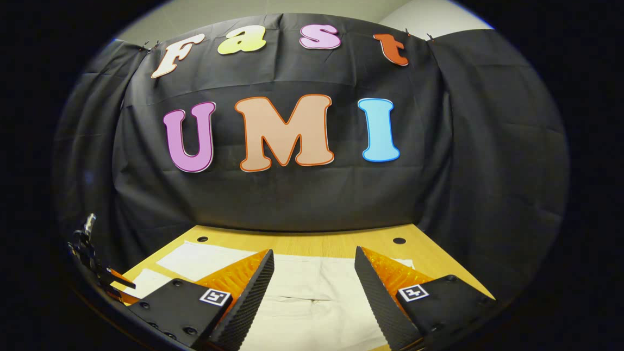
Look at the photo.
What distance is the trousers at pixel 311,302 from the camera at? Around 305mm.
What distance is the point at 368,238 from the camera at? Around 638mm.
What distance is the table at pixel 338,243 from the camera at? Around 620mm.
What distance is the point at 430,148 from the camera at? Around 626mm.
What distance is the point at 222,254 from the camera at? Around 466mm.
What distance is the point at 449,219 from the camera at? Around 674mm.
